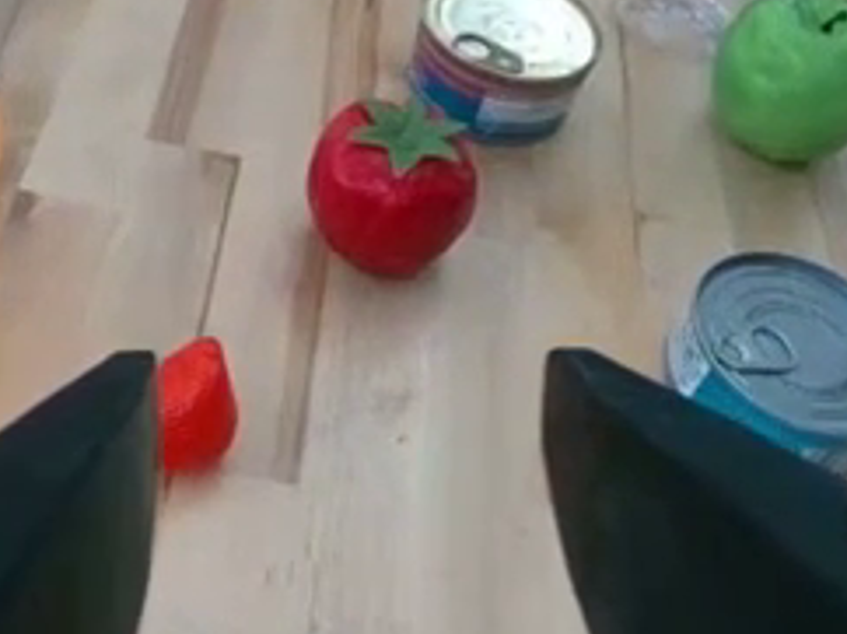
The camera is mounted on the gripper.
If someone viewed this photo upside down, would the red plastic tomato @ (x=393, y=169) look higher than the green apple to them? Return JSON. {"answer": "yes"}
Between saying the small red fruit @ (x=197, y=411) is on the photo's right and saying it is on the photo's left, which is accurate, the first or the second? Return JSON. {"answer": "the second"}
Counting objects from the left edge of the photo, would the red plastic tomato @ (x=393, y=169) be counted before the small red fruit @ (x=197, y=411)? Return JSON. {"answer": "no"}
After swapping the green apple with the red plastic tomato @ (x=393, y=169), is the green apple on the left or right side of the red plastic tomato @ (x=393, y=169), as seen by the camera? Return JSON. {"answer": "left"}
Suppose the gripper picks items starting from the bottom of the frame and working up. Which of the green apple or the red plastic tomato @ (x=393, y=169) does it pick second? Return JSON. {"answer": "the green apple"}
